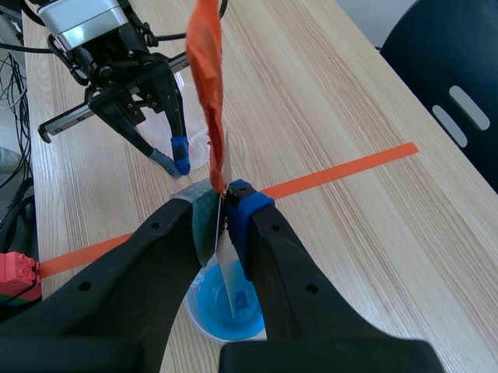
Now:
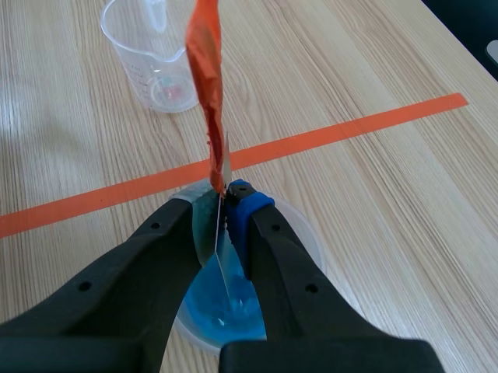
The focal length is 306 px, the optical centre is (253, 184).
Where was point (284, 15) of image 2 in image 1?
[273, 81]
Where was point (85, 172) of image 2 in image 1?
[126, 218]
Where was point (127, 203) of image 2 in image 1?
hidden
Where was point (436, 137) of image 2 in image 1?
[390, 180]
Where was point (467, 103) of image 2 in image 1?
[417, 151]
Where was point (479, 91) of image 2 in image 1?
[429, 140]
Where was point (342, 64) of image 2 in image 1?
[318, 123]
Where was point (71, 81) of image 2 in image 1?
[112, 146]
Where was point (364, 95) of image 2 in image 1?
[334, 148]
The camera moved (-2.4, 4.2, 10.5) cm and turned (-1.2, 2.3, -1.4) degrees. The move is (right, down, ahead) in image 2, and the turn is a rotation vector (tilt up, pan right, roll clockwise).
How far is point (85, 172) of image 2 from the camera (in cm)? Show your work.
Same point in image 1: (126, 218)
Lens distortion: small
With the camera's turn undone = (126, 218) rotated by (1.2, -2.3, 1.4) degrees = (111, 209)
Parallax in y = 209 − 172 = 37 px
Pixels from centre = 209 − 184 = 25 px
Depth = (focal length × move down − pixels from centre × move ahead) / parallax = (306 × 4.2 − 25 × 10.5) / 37 = (1285.2 − 262.5) / 37 = 1022.7 / 37 = 27.6 cm
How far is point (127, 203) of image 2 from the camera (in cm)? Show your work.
Same point in image 1: hidden, so can't triangulate
Depth ≈ 27.2 cm
